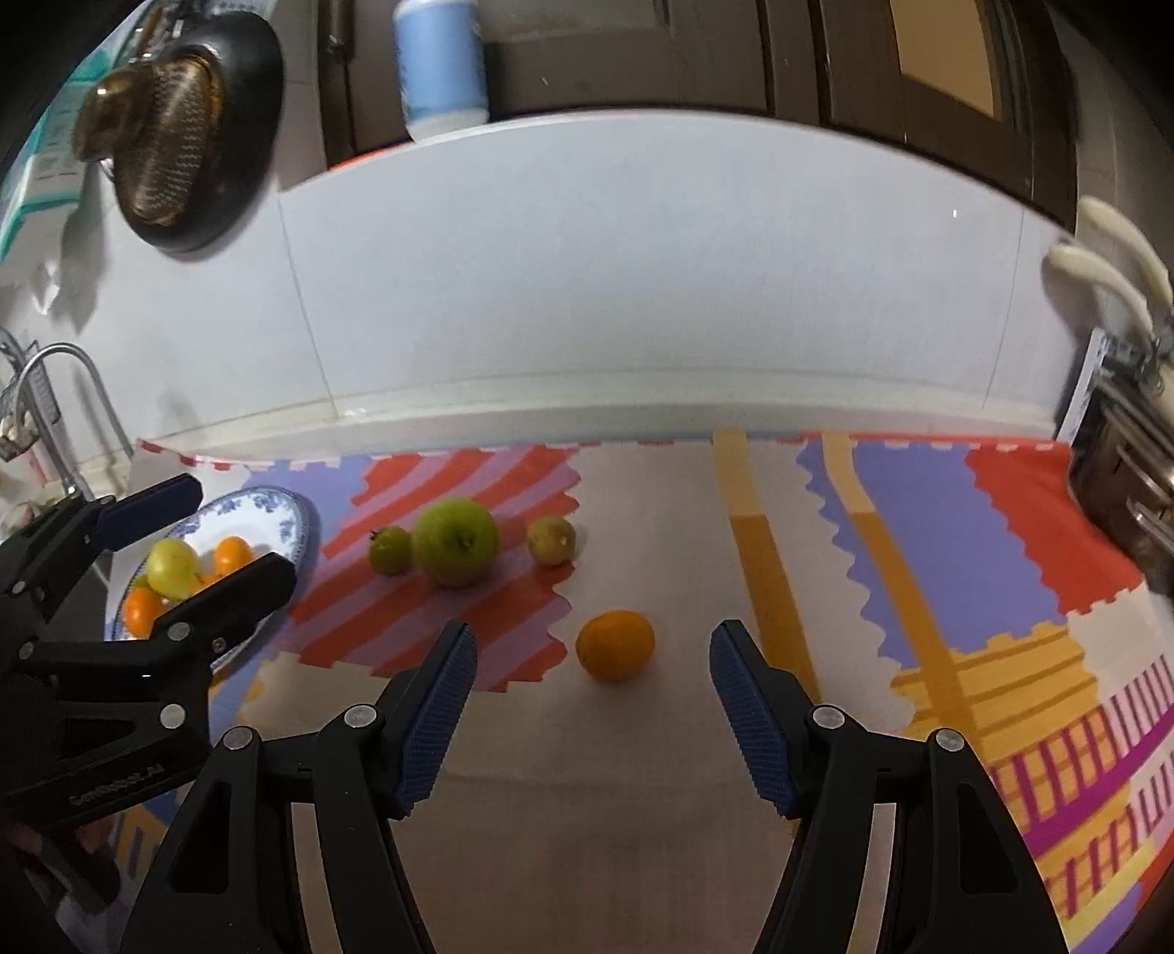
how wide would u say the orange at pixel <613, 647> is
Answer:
approx. 4cm
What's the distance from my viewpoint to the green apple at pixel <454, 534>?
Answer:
approx. 23cm
